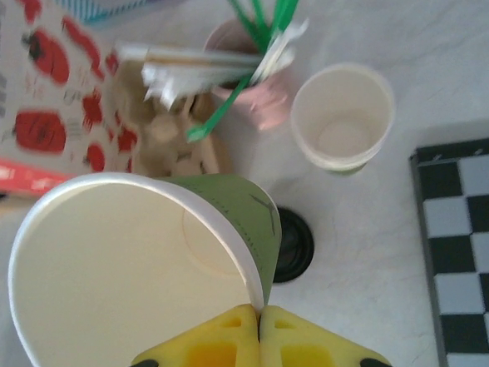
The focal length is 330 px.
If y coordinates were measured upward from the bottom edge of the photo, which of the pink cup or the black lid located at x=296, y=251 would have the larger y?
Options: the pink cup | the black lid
the pink cup
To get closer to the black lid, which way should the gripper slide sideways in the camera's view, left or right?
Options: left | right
right
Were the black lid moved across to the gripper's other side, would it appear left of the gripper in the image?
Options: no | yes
yes
